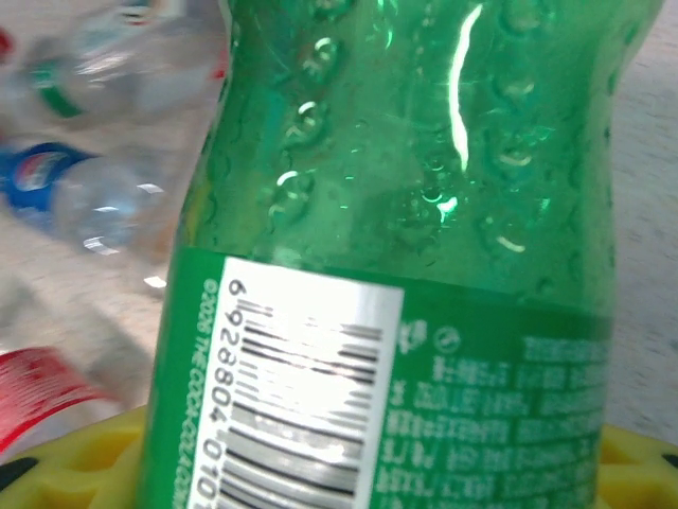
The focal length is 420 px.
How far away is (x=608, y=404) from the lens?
0.579ft

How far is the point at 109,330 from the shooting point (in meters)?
0.247

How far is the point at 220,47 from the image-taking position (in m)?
0.254

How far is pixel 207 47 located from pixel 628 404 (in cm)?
29.0

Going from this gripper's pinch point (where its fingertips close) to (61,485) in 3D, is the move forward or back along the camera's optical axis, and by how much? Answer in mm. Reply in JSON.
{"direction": "back", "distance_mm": 37}

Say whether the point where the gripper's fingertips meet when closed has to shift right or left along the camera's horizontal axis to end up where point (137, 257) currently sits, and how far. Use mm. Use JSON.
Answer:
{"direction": "left", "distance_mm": 109}

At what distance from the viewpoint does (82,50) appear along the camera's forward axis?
25.5 centimetres

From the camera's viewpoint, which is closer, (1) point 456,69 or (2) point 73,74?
(1) point 456,69

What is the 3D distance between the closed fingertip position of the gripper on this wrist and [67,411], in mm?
154

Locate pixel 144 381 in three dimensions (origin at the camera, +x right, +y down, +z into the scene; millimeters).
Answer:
(-109, 68, 229)

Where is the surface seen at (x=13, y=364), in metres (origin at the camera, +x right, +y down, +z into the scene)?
(-0.152, 0.049, 0.190)

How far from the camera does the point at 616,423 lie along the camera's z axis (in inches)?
6.81

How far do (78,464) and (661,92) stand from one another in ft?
0.947

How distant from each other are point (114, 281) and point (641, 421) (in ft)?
0.938

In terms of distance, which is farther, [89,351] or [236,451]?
[89,351]

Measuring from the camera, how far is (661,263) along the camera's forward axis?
0.624 feet

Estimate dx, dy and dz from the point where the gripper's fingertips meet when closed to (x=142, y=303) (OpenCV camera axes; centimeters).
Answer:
(-12.0, -0.8, 15.5)

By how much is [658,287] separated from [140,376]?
26.6 cm

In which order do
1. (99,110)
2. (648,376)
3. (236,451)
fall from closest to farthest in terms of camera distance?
(236,451), (648,376), (99,110)

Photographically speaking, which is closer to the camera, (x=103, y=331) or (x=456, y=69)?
(x=456, y=69)

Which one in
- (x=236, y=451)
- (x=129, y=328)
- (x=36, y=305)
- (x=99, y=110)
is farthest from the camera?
(x=99, y=110)

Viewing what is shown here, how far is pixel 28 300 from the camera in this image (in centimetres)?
26.9

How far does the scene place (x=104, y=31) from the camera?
0.834 ft

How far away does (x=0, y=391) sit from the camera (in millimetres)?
179

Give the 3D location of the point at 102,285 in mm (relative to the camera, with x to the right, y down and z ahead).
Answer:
(-150, 17, 259)

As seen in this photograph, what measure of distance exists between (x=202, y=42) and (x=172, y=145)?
7.3cm

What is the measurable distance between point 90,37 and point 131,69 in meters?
0.031
